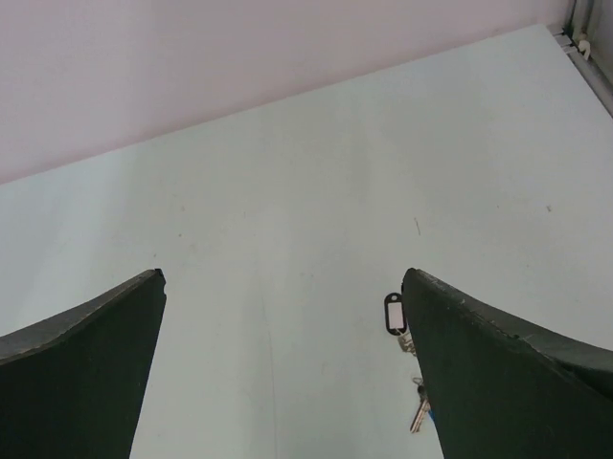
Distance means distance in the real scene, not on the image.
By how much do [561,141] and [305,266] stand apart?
342 mm

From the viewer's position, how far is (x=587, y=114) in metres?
0.515

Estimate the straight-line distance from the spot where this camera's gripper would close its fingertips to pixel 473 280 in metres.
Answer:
0.349

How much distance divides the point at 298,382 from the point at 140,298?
0.348 meters

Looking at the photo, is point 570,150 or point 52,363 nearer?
point 52,363

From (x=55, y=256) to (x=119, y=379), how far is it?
2.189 ft

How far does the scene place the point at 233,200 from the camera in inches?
24.03

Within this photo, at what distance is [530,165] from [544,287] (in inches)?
6.18

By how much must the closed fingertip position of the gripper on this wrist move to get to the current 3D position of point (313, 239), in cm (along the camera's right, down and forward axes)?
(1.7, -0.5, 38.2)

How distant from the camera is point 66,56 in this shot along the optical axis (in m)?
0.627

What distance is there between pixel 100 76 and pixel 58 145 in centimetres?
20.3

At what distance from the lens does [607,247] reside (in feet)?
1.389

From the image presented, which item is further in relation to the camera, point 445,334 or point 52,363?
point 445,334

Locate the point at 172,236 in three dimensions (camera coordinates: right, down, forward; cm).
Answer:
(-20.1, 1.1, 60.7)

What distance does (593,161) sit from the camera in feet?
1.572

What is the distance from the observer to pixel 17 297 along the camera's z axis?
24.95 inches

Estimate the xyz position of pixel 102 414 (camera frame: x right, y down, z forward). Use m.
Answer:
(-0.049, 0.045, 0.096)

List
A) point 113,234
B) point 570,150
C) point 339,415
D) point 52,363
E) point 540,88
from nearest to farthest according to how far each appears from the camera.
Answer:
point 52,363, point 339,415, point 570,150, point 540,88, point 113,234

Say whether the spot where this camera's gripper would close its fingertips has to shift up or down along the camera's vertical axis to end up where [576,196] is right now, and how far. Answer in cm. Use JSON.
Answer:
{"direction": "up", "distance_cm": 5.4}

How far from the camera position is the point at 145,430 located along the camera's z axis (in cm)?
45.3

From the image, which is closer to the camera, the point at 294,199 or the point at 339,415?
the point at 339,415

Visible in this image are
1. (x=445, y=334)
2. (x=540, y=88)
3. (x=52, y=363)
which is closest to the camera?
(x=52, y=363)

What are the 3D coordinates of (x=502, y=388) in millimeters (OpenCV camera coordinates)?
(40, 32, 85)

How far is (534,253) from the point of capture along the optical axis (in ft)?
1.446

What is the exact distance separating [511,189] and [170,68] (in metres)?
0.534

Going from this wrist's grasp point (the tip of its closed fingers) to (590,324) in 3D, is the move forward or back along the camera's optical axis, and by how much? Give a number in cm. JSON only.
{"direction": "forward", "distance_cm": 24.1}

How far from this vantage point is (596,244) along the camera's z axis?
1.404ft
